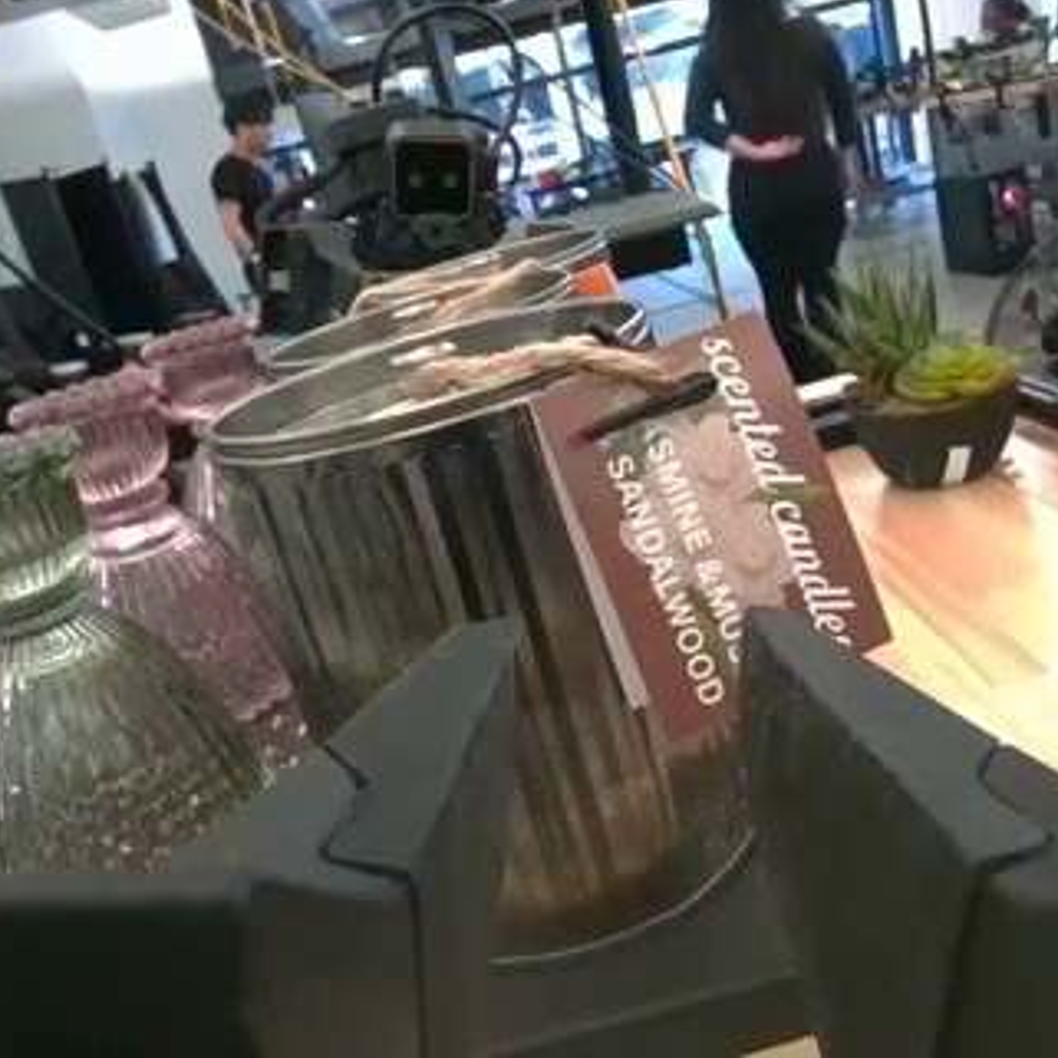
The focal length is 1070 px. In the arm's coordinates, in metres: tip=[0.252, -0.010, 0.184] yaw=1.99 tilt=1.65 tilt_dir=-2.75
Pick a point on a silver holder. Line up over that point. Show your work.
Silver holder: pixel (472, 561)
Spot straight below the gripper: below the image
Error right in the image ≈ -0.022 m
Error up in the image ≈ 0.063 m
Image right, in the arm's axes = (cos(yaw), sin(yaw)) = (cos(1.99), sin(1.99)) = (-0.407, 0.913)
Image up, in the arm's axes = (-sin(yaw), cos(yaw)) = (-0.913, -0.407)
Move = error right × image right + error up × image up = -0.022 × (-0.407, 0.913) + 0.063 × (-0.913, -0.407) = (-0.049, -0.046) m
Goal = tip + move = (0.252, -0.010) + (-0.049, -0.046) = (0.203, -0.056) m
Length of the move = √((-0.049)² + (-0.046)²) = 0.067 m
Lined up before moving (within 0.02 m)? 0.067 ≥ 0.02, so no
